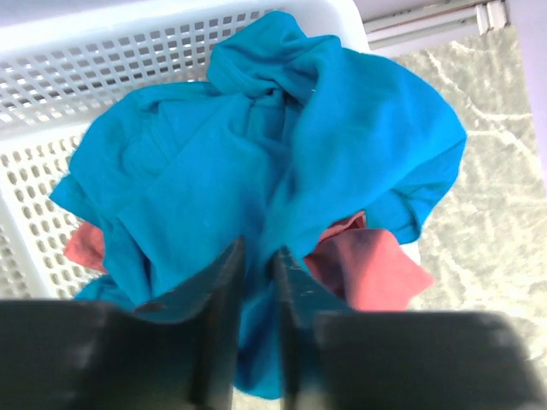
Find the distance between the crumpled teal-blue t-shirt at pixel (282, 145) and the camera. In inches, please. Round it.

About 9 in from the camera.

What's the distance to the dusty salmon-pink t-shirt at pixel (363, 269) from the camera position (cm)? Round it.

Close to 18 cm.

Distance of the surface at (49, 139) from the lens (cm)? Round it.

Somewhere near 29 cm.

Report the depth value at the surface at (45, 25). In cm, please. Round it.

I'd estimate 19 cm.

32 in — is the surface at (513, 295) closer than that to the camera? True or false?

true

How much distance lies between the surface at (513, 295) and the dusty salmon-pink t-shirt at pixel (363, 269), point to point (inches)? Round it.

~15 in

